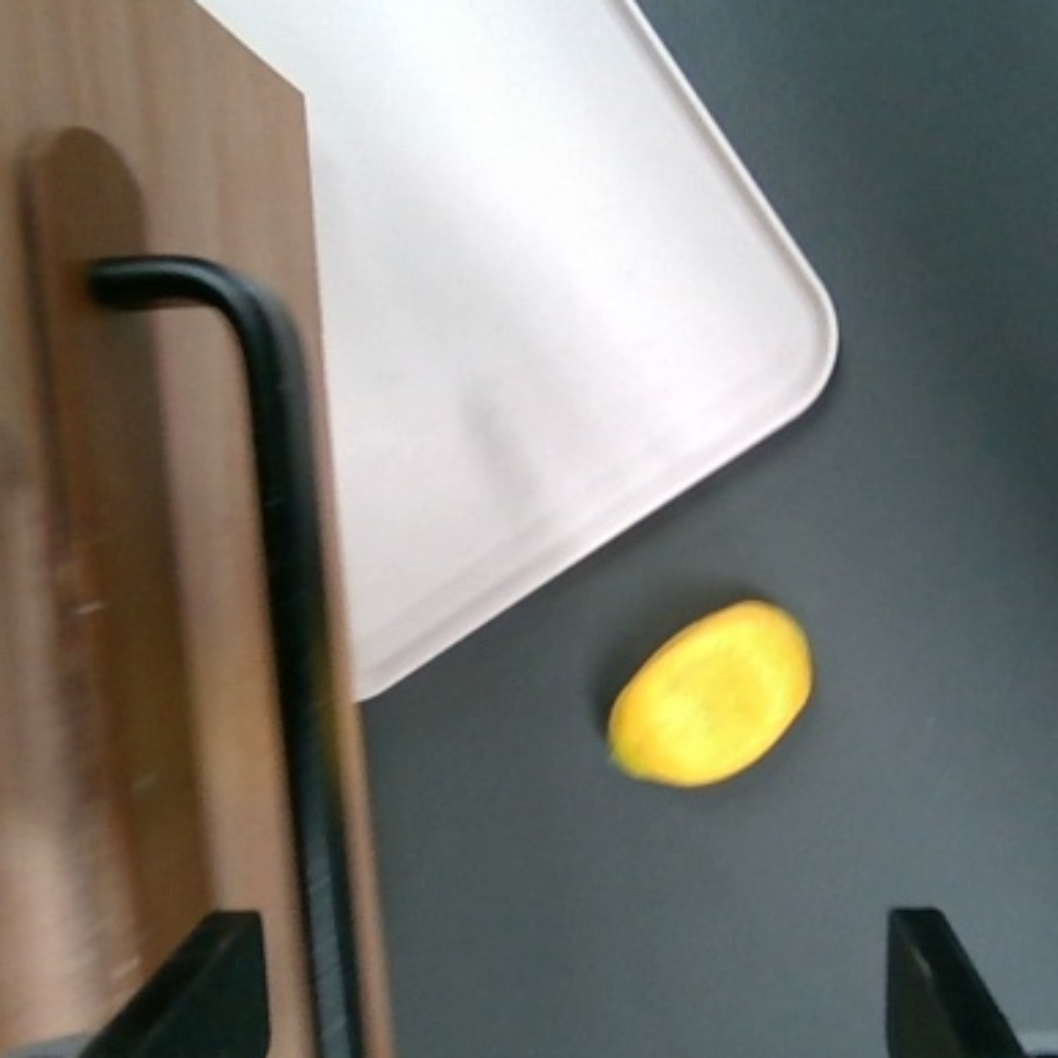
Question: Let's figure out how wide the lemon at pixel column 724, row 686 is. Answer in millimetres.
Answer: 55

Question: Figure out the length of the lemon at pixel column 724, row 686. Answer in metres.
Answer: 0.084

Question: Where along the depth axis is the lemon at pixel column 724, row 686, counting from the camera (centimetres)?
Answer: 39.2

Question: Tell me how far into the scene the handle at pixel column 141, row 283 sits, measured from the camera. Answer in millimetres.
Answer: 184

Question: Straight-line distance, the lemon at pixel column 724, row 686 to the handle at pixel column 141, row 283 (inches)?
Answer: 10.2

